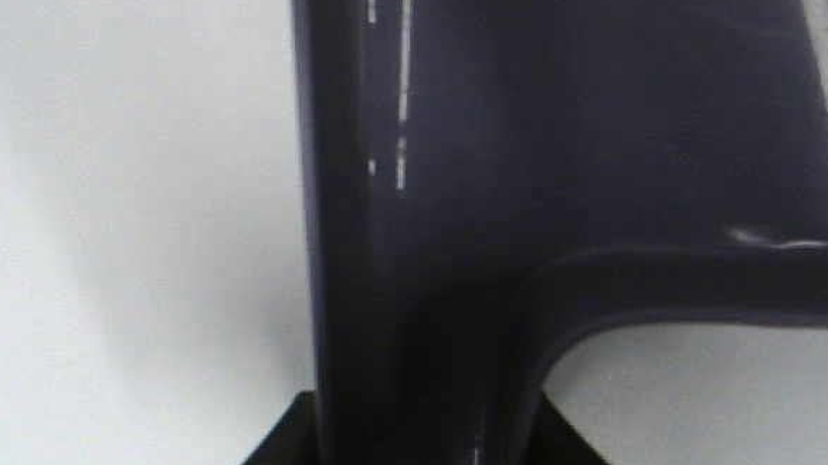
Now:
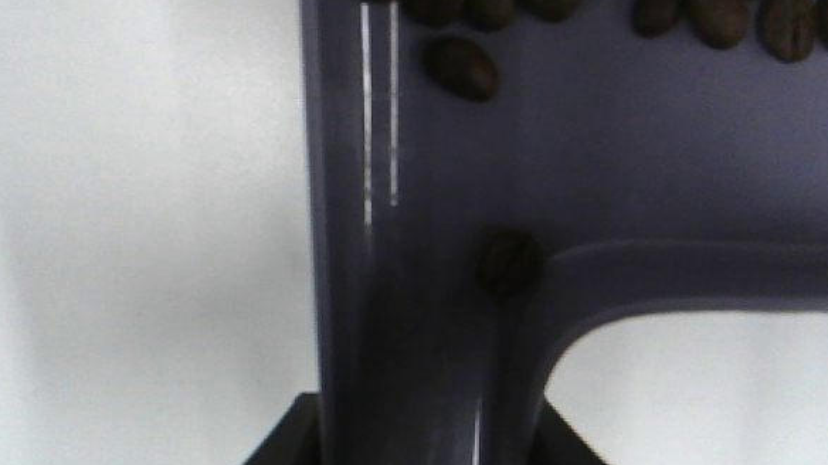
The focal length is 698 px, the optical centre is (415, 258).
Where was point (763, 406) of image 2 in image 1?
out of view
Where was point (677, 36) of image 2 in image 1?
out of view
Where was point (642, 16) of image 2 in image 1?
out of view
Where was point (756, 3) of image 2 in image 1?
out of view
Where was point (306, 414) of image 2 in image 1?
on the gripper
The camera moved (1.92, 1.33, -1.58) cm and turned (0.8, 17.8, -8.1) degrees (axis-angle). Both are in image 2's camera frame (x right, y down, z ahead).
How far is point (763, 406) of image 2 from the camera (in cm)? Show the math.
Same point in image 1: out of view, so can't triangulate
Estimated depth ≈ 15.7 cm
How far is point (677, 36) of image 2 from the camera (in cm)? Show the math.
Same point in image 1: out of view, so can't triangulate
Estimated depth ≈ 11.8 cm
